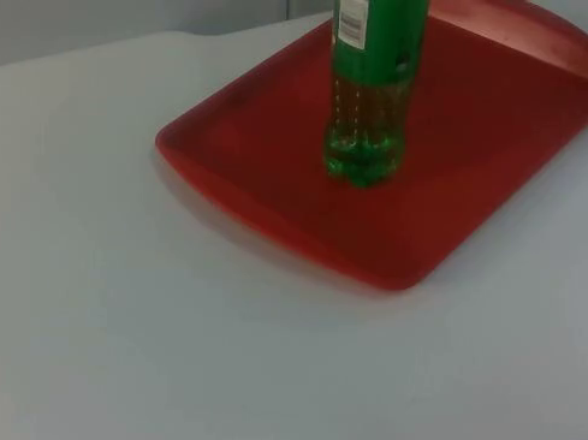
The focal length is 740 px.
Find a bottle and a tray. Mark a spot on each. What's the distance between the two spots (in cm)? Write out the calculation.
Bottle: at (378, 33), depth ≈ 47.5 cm
Tray: at (500, 89), depth ≈ 65.6 cm
Offset across the image ≈ 15.0 cm
Depth offset = 65.6 - 47.5 = 18.1 cm
Total distance = √(offset across the image² + depth offset²) = √(15.0² + 18.1²) = 23.5 cm
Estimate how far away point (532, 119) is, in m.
0.626
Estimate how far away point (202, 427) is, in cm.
45.1
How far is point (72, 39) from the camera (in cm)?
72.8
